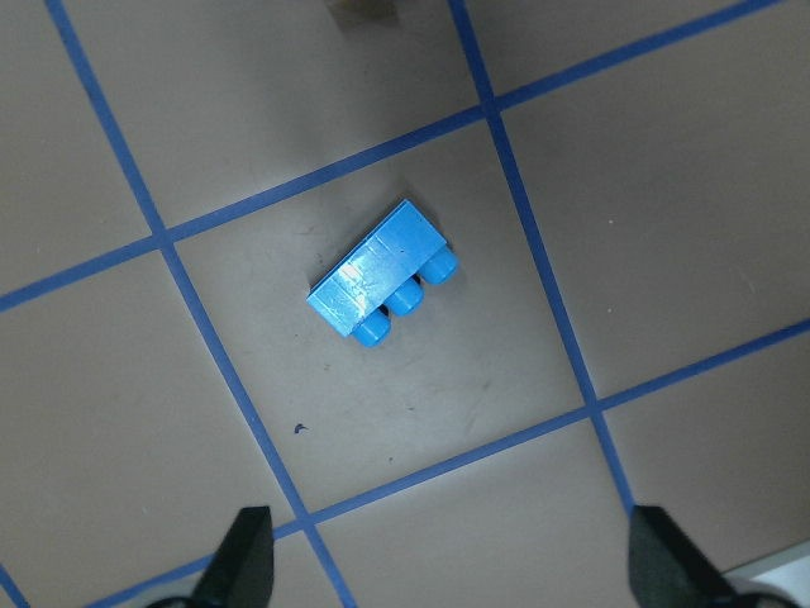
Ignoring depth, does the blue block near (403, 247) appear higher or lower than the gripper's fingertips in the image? higher
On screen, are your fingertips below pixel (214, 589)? no
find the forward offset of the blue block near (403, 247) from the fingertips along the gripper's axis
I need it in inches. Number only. 9.2
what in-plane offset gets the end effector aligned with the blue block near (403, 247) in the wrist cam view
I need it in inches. 0.7 left; 2.8 up
